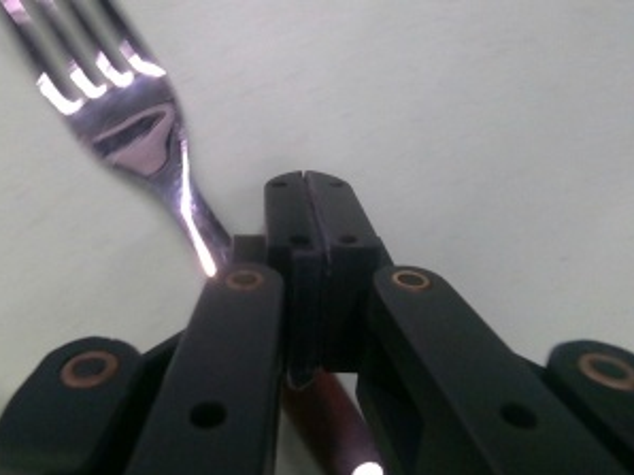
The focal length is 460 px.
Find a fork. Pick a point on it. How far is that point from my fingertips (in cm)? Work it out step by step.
Where the fingertips would meet: pixel (290, 235), depth ~ 10.8 cm
Fork: pixel (103, 84), depth ~ 10.5 cm
Forward = object depth - fingertip depth = 10.5 - 10.8 = -0.3 cm
Right of the fingertips ~ -4.3 cm
Down from the fingertips ~ -3.4 cm
Distance = sqrt(forward**2 + right**2 + down**2) = sqrt((-0.3)**2 + (-4.3)**2 + (-3.4)**2) = 5.5 cm
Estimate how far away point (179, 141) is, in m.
0.106
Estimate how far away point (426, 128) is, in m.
0.114
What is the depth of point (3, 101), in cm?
10.2
